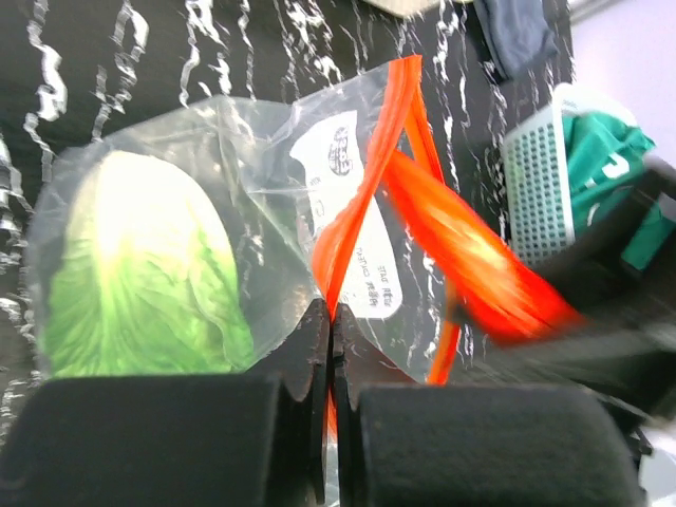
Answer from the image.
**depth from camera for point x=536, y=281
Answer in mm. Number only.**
186

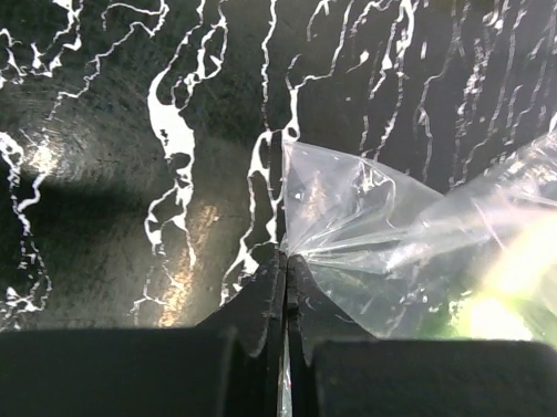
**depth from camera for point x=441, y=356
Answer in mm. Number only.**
33

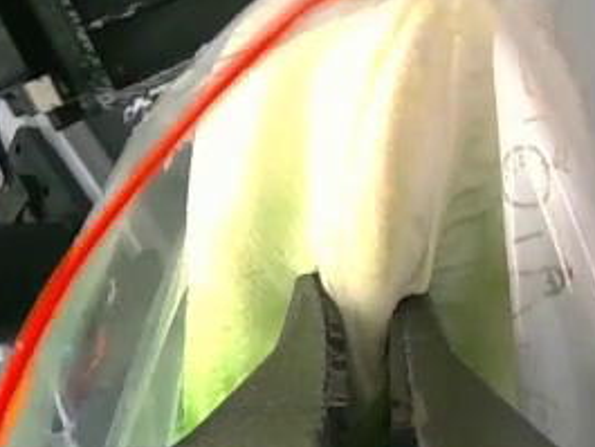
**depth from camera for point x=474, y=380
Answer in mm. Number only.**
99

